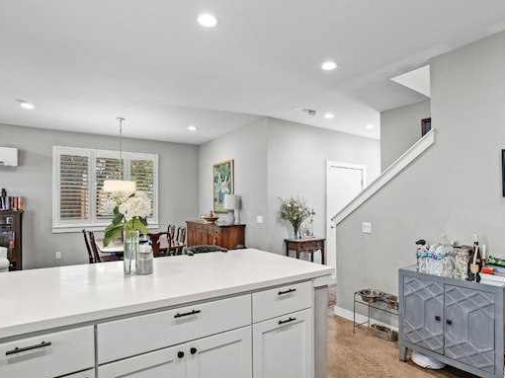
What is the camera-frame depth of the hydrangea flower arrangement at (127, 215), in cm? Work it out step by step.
Opposite edges: (144, 193), (104, 245)
Real size across the line of sight ≈ 38.7 cm
Size in the image = √((144 - 104)² + (245 - 193)²) = 66 px
Focal length ≈ 320 px
Distance from the camera = focal length × real size / size in the image = 320 × 38.7 / 66 = 187.6 cm
